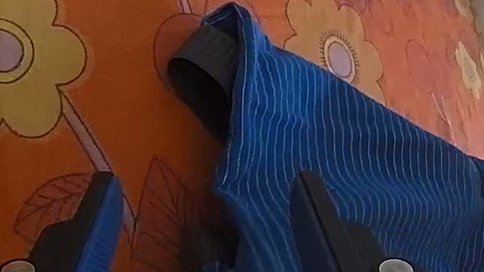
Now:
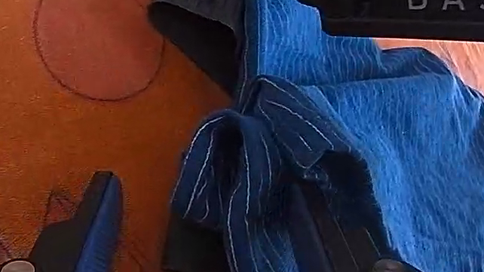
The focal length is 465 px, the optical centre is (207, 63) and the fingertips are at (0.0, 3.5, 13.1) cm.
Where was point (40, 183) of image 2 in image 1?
[150, 152]
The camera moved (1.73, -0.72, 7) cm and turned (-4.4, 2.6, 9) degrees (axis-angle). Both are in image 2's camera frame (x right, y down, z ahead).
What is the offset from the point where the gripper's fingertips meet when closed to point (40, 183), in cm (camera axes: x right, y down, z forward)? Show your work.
In image 1: (150, 152)
Lens distortion: too large to triangulate
Depth by eye ≈ 11.6 cm
Right of the camera ≈ -4.5 cm
Down from the camera ≈ 3.2 cm
Offset = (right, down, depth) − fingertips = (-4.5, 3.2, 11.6) − (0.0, 3.5, 13.1) = (-4.5, -0.3, -1.5) cm
Would closing now pinch that exact spot? maybe
